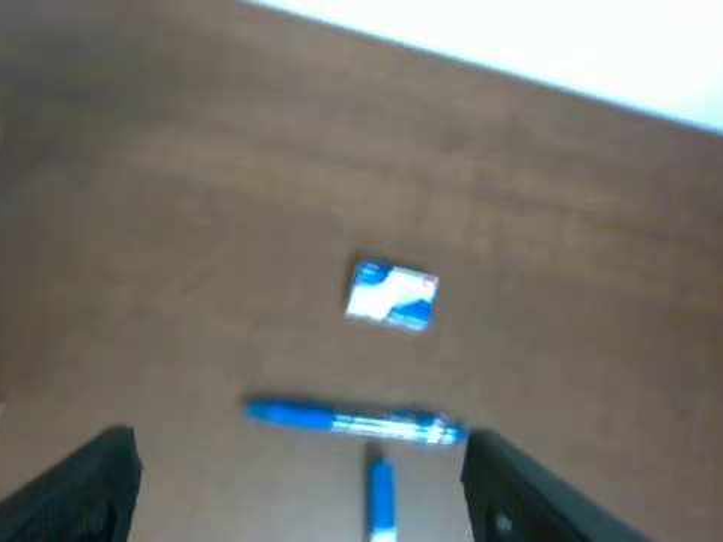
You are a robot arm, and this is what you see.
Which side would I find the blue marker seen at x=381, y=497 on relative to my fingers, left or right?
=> right
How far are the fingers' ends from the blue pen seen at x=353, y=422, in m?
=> approx. 0.218 metres
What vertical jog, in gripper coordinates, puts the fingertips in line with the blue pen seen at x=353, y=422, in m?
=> 0.140 metres down
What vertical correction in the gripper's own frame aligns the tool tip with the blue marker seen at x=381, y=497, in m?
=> 0.172 metres down
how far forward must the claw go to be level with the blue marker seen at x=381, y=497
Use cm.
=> approx. 13.6 centimetres
